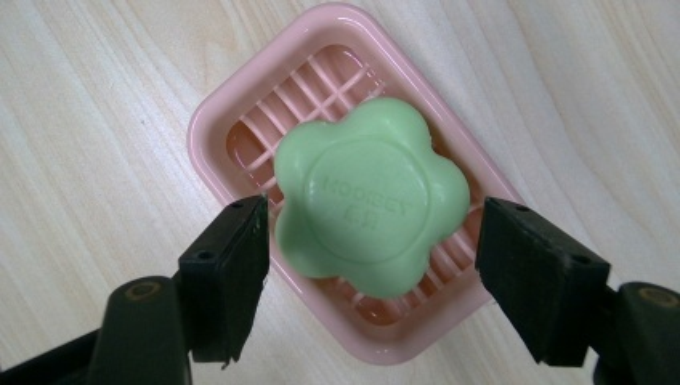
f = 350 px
The green flower-shaped soap bar at (376, 194) less wide than 4 cm?
=> nope
